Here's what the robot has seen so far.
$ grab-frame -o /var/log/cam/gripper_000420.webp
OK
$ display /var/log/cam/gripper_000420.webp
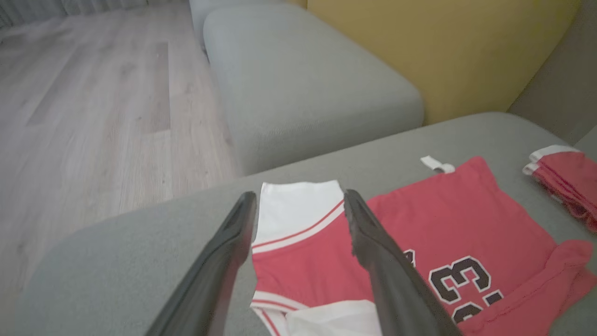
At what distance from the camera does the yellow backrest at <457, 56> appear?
61.1 cm
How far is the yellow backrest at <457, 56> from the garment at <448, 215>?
51.7 cm
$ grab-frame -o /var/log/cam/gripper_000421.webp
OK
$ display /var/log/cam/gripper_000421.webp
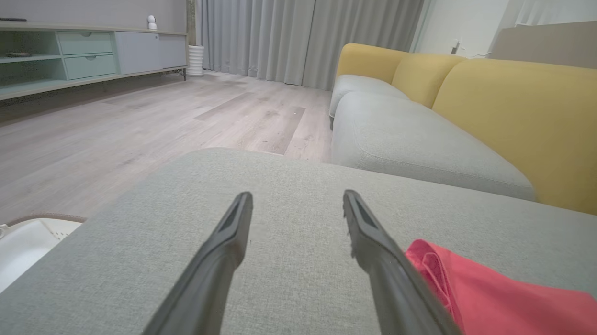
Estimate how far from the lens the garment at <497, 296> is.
19.1 cm
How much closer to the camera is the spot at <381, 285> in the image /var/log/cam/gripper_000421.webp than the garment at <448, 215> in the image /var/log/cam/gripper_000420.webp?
28.0 cm
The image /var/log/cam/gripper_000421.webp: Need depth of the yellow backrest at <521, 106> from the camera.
84.6 cm
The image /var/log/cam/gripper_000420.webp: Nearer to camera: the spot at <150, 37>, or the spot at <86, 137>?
the spot at <86, 137>
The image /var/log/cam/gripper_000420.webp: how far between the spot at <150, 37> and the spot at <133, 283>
233.2 cm
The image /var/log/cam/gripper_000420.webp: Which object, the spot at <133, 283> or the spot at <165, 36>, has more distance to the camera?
the spot at <165, 36>
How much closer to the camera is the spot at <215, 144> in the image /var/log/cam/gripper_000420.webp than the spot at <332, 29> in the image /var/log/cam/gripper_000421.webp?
235.5 cm
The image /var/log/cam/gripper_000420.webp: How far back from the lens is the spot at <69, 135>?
104.3 cm
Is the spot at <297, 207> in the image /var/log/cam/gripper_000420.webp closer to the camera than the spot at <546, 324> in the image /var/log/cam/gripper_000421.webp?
no
